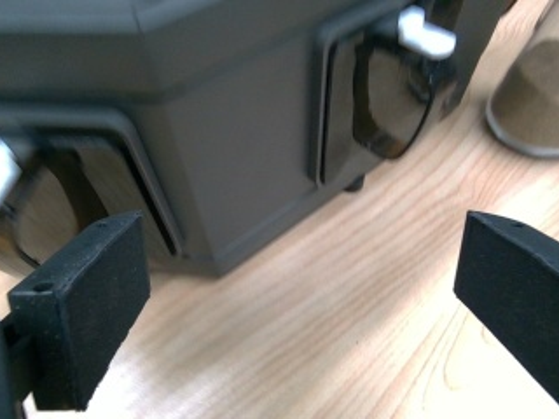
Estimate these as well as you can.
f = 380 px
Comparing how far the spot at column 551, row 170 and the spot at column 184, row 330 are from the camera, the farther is the spot at column 551, row 170.
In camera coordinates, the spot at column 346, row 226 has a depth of 23.4 centimetres.
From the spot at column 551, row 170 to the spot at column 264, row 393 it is 23.5 centimetres.
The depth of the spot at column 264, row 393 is 17.4 centimetres.
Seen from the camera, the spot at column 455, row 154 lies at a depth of 26.9 centimetres.
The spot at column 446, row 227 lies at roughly 23.2 centimetres from the camera.
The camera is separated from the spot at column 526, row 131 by 25.5 centimetres.
